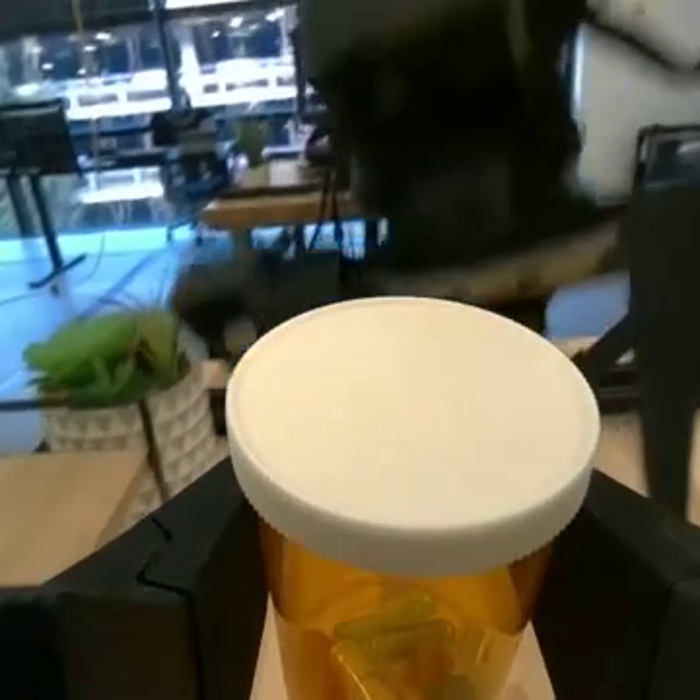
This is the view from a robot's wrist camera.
- Would a camera move just long enough to touch the white cap at column 417, row 415 be too short to touch the potted plant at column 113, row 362?
- Yes
- The potted plant lands on which side, left or right, if the image is flipped top-to-bottom?
- Left
- Would pushing the potted plant away from the white cap at column 417, row 415 send it rightward in this image?
- No
- If a photographer sorted just the white cap at column 417, row 415 and the potted plant into near and far layers, would the potted plant go in the background or the foreground?
- The background
